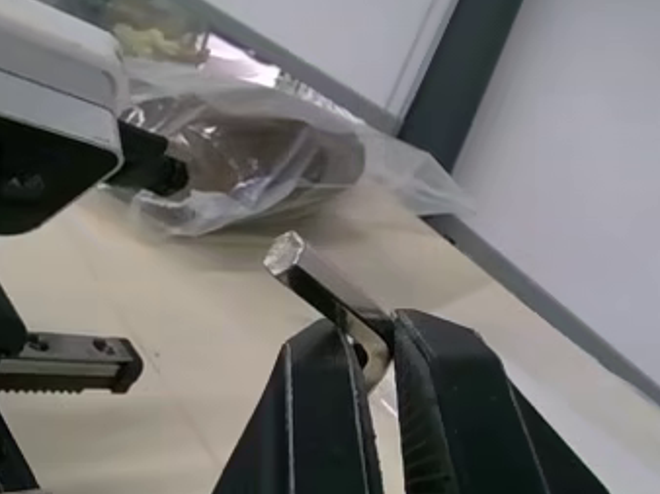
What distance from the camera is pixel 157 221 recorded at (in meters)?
0.470

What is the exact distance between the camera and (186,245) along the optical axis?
1.724 ft

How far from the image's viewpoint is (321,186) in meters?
0.563

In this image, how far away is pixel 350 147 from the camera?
588mm

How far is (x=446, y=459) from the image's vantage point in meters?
0.068

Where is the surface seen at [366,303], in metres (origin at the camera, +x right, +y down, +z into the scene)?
(0.004, 0.007, 0.097)

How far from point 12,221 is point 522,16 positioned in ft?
2.797

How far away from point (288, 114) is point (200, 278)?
0.131m

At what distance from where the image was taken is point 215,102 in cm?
51.6

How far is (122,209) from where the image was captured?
1.728 ft

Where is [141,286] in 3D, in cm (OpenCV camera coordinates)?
(-11.4, 2.4, 46.0)

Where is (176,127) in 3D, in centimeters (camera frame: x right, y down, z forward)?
(-10.0, -7.7, 50.5)

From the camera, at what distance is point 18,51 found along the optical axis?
0.131 meters

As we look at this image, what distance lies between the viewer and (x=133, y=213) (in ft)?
1.686
